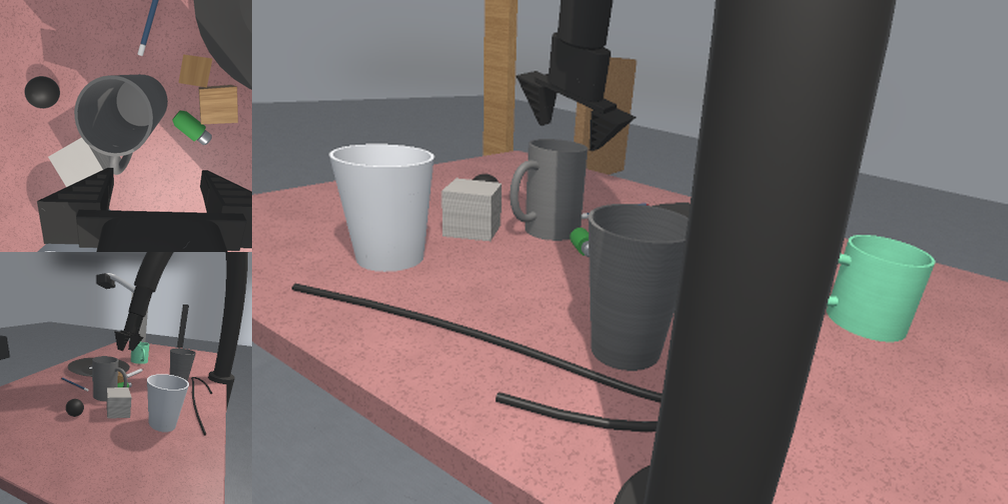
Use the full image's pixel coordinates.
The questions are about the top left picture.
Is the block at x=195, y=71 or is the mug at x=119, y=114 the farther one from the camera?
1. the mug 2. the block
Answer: 1
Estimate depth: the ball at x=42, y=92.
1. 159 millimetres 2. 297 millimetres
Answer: 2
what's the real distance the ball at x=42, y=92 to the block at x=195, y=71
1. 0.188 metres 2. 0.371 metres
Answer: 1
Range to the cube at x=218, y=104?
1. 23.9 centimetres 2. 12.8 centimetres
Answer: 1
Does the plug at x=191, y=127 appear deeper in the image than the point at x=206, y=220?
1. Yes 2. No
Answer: 1
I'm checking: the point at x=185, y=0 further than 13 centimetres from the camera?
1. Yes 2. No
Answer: 1
